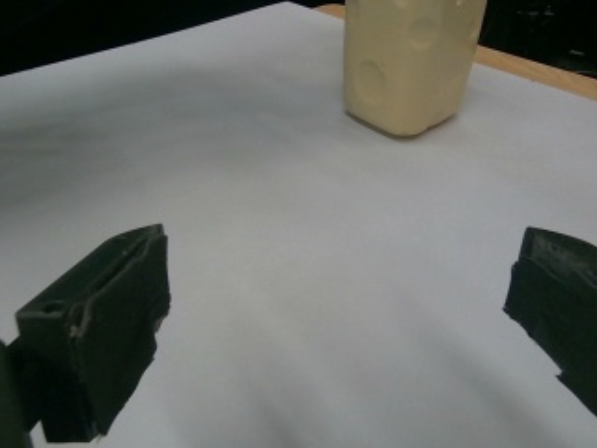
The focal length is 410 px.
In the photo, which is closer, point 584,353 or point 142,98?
point 584,353

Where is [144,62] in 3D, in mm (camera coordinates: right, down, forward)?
(-179, -188, 469)

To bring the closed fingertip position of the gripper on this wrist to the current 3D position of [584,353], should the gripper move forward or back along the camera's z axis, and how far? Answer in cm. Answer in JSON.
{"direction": "back", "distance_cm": 4.1}

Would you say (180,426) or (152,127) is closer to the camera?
(180,426)

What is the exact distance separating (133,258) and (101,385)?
23 mm

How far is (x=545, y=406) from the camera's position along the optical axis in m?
0.170

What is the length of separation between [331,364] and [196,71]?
0.368 m

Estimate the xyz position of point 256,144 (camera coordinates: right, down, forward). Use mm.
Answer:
(-34, -65, 330)

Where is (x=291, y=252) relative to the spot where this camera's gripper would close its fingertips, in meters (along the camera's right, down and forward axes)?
(-0.013, 0.011, 0.129)

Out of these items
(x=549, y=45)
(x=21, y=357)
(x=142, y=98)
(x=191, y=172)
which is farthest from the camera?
(x=549, y=45)

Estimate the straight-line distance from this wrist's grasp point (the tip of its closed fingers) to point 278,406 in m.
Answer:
0.098

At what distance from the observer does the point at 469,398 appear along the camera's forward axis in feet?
0.571

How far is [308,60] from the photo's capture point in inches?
17.71

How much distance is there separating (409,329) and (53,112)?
1.257 ft

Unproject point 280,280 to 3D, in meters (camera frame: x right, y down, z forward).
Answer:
(-0.010, 0.032, 0.226)

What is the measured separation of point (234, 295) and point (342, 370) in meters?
0.071

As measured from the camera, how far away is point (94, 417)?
0.064 meters

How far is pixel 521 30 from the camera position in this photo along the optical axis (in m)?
1.495

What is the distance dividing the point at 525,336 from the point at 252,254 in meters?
0.149

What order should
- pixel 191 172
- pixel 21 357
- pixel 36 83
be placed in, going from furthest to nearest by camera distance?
pixel 36 83 > pixel 191 172 > pixel 21 357

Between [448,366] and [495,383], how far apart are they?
0.020 metres

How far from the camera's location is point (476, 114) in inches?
13.72

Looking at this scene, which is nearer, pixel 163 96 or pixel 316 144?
pixel 316 144

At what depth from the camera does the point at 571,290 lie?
73 mm

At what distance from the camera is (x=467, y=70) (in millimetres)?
312

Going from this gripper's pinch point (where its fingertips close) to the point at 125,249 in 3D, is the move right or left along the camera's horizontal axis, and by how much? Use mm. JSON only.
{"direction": "left", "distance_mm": 42}

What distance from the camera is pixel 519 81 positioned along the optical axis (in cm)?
39.2
